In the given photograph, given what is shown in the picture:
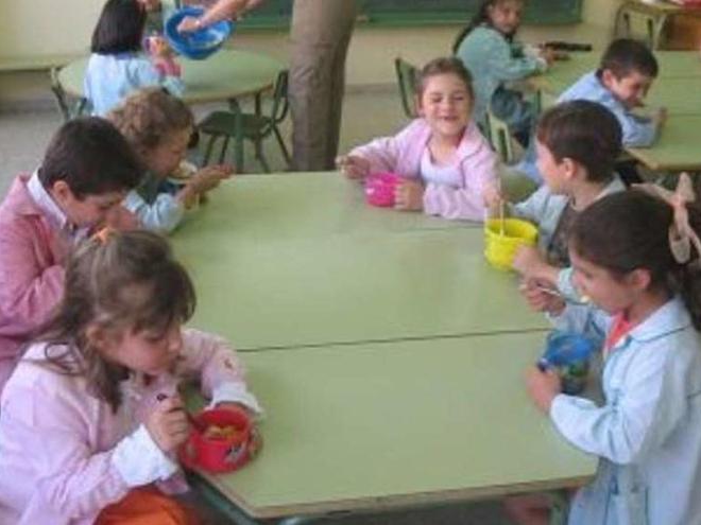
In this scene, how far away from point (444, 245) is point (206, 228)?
0.61 m

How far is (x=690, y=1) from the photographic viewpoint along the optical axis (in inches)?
246

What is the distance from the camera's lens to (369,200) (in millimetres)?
2621

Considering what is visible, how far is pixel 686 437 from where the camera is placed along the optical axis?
65.3 inches

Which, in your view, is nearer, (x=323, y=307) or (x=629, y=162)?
(x=323, y=307)

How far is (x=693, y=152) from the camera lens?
3.22 m

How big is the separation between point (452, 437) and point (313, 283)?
25.5 inches

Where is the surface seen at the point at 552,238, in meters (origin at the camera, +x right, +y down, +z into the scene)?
(0.52, -0.06, 2.43)

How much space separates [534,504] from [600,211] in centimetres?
71

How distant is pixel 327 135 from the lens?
4487mm

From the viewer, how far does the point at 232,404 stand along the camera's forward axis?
1566 mm

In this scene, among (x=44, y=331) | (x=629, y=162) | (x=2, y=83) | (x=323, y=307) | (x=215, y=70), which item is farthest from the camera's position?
(x=2, y=83)

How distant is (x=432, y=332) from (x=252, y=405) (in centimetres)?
49

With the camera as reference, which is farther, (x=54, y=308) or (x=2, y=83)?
(x=2, y=83)

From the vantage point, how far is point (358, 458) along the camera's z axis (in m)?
1.51

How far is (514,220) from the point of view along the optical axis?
241 centimetres

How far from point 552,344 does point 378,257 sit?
565 mm

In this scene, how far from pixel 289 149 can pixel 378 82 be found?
5.18 feet

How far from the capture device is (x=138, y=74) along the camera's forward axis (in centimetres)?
386

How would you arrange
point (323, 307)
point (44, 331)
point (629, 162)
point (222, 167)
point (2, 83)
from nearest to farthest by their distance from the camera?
point (44, 331) → point (323, 307) → point (222, 167) → point (629, 162) → point (2, 83)

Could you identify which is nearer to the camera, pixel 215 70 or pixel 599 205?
pixel 599 205

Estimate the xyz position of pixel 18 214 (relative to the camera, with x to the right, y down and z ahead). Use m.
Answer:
(-0.71, -0.10, 1.97)

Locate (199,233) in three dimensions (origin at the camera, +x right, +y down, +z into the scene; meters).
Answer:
(-0.38, -0.07, 2.36)
